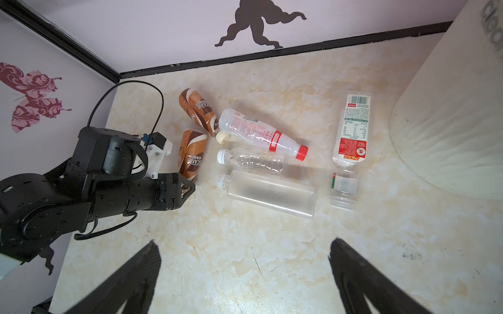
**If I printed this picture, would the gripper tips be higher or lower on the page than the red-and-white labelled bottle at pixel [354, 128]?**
lower

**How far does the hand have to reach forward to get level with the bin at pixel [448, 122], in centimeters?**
13.1 cm

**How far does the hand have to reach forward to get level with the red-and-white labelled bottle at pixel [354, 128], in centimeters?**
23.1 cm

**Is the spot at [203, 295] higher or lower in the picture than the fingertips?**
lower

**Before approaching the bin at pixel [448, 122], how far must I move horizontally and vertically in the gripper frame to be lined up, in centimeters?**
24.0 cm right, 2.1 cm up

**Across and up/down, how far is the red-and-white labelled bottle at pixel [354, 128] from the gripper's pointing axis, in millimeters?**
198 mm right, 21 mm down

